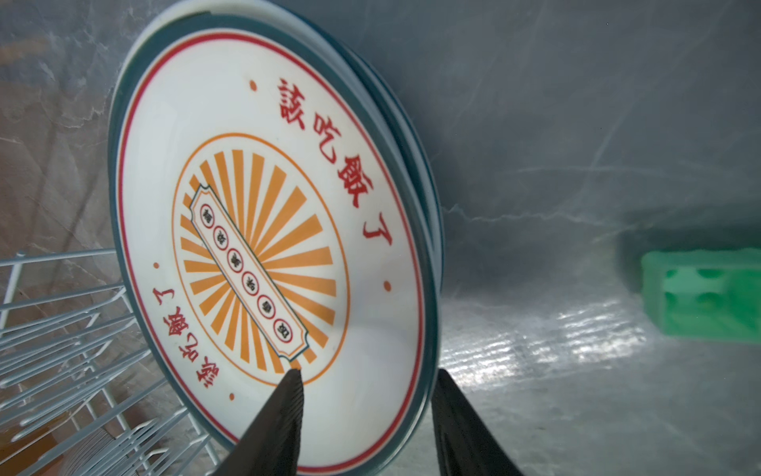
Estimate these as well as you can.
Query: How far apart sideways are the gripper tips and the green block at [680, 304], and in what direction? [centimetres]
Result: 9.2 centimetres right.
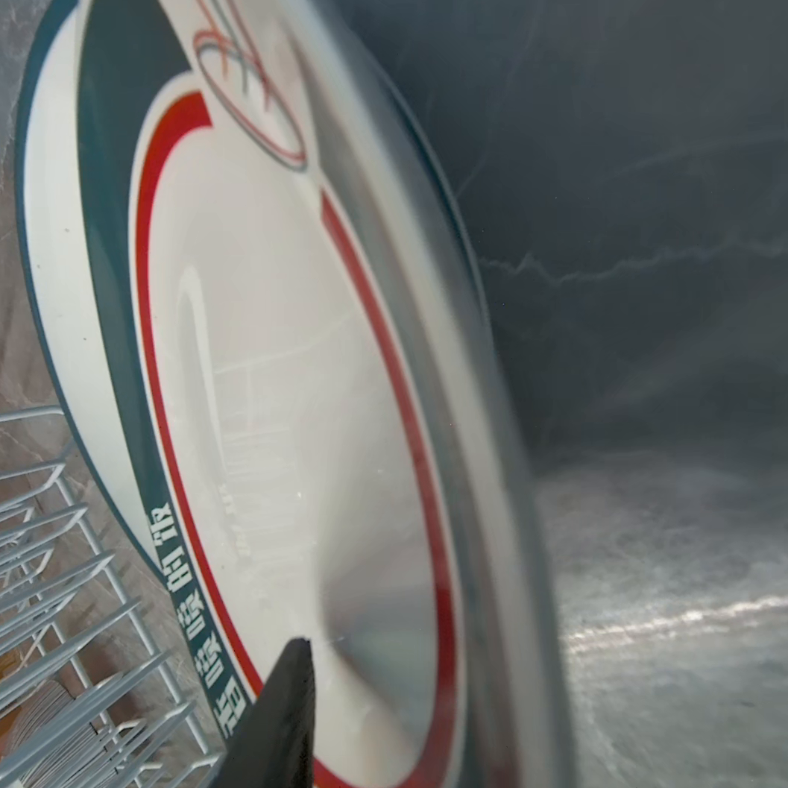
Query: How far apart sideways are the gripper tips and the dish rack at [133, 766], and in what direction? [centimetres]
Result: 17.3 centimetres left.
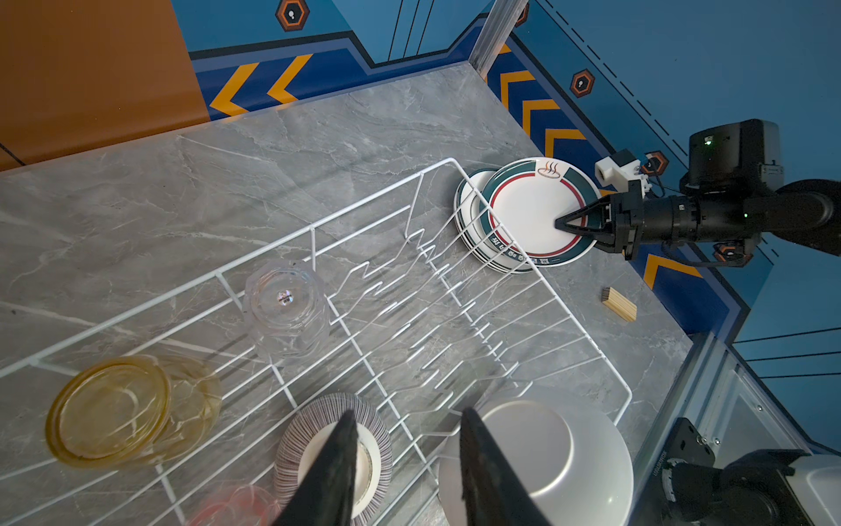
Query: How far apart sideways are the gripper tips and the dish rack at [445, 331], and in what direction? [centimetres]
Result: 5.2 centimetres right.
